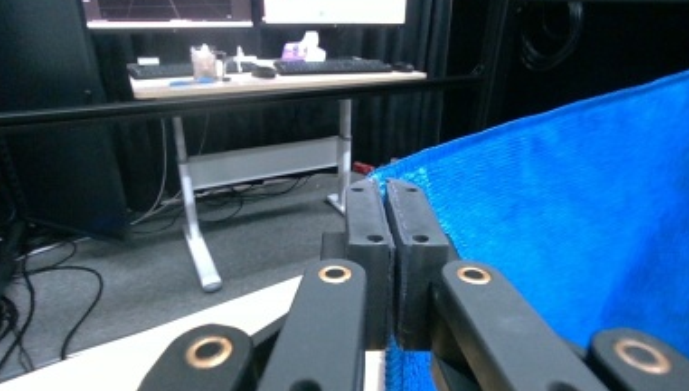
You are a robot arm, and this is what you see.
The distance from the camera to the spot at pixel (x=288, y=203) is 206.3cm.
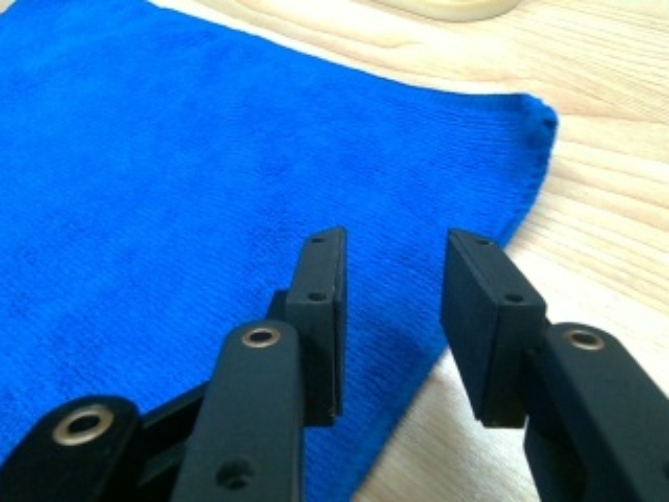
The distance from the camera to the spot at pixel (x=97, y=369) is 11.8cm.
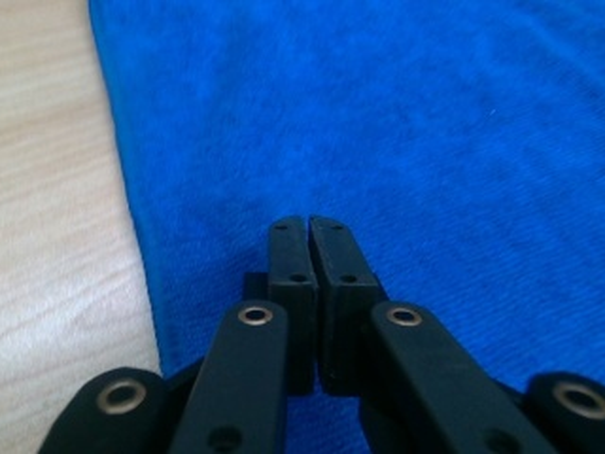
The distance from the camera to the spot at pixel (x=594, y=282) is 15.7cm.
